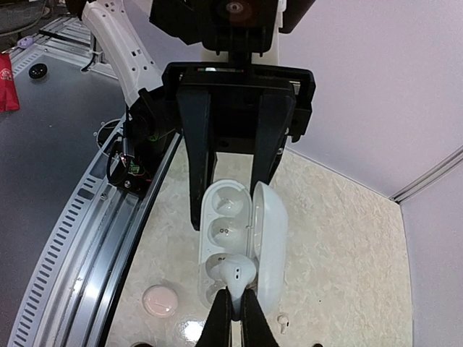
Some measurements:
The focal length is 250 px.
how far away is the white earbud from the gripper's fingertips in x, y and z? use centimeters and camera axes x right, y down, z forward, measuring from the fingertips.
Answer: (0.0, -1.5, -0.4)
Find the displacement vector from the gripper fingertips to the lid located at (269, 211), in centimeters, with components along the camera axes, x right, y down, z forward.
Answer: (1.4, -3.7, 0.6)
